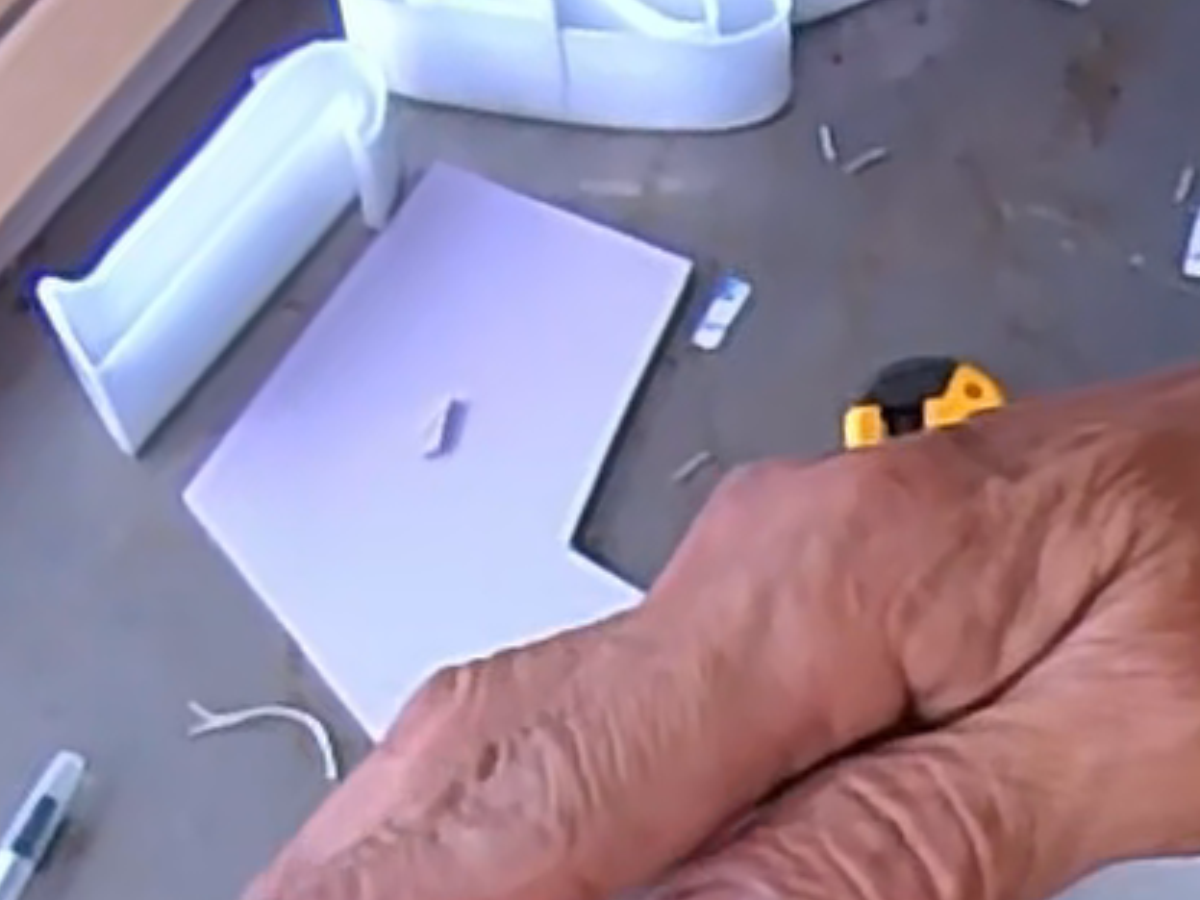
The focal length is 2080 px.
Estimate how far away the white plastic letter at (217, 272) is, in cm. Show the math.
Opposite edges: (77, 378), (386, 87)
Physical size ≈ 12.2 cm
Size in pixels = √((386 − 77)² + (378 − 87)²) = 424 px
Distance from the camera = focal length × physical size / size in pixels = 2080 × 12.2 / 424 = 59.8 cm
